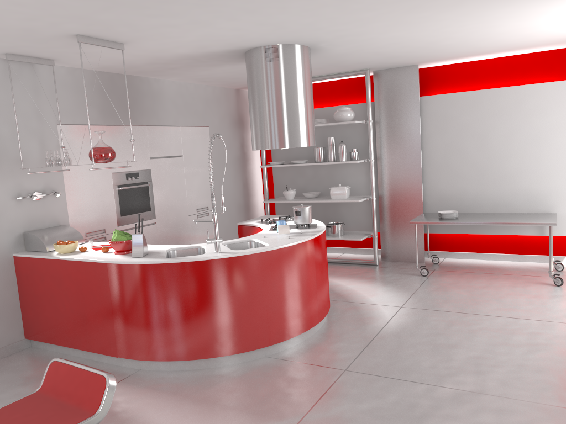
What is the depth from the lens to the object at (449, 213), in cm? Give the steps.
Opposite edges: (438, 213), (458, 213)
Real span across the line of sight ~ 24.7 cm
Apparent span = 458 - 438 = 20 px
Focal length ~ 490 px
Distance from the camera = focal length * real span / apparent span = 490 * 24.7 / 20 = 605.1 cm
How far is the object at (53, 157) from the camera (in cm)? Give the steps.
Opposite edges: (53, 150), (53, 166)
Real span across the line of sight ~ 14.0 cm
Apparent span = 166 - 150 = 16 px
Distance from the camera = focal length * real span / apparent span = 490 * 14.0 / 16 = 428.8 cm
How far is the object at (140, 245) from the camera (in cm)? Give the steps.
Opposite edges: (139, 233), (139, 257)
Real span across the line of sight ~ 19.0 cm
Apparent span = 257 - 233 = 24 px
Distance from the camera = focal length * real span / apparent span = 490 * 19.0 / 24 = 387.9 cm
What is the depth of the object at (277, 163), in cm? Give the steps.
Opposite edges: (268, 163), (284, 162)
Real span across the line of sight ~ 23.0 cm
Apparent span = sqrt((284 - 268)**2 + (163 - 162)**2) = 16 px
Distance from the camera = focal length * real span / apparent span = 490 * 23.0 / 16 = 704.4 cm
